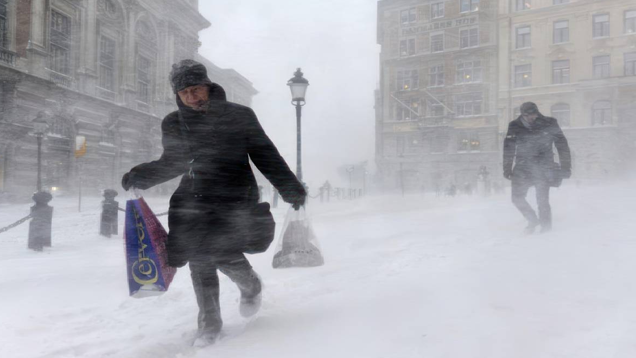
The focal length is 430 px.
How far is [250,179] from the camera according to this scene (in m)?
2.38

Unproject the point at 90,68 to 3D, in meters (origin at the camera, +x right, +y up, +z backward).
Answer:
(-11.91, 5.82, -22.81)

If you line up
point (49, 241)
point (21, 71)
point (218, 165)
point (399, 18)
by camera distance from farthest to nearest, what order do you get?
point (399, 18), point (21, 71), point (49, 241), point (218, 165)

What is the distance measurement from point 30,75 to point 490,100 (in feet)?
92.8

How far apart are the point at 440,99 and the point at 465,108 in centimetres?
206

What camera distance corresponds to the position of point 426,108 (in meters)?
35.5

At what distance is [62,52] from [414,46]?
24.8 meters

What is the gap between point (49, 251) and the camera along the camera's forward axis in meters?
6.90

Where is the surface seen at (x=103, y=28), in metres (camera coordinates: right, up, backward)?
(-12.01, 8.45, -24.41)

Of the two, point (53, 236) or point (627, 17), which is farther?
point (627, 17)

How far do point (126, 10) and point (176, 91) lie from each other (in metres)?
27.5

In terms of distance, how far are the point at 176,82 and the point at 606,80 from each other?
97.0ft

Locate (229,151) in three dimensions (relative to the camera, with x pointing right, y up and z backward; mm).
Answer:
(-465, 144, -2292)

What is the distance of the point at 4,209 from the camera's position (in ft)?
52.5

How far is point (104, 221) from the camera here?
8416 millimetres

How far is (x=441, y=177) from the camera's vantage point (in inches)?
1340

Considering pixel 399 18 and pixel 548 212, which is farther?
pixel 399 18

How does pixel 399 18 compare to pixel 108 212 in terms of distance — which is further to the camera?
pixel 399 18

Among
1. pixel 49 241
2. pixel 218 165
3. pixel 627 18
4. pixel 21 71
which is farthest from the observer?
pixel 627 18

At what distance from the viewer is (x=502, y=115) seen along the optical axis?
30.5 meters

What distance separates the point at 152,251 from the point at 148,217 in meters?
0.19

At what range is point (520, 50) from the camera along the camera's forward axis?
3111cm

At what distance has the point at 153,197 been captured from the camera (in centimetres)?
2499
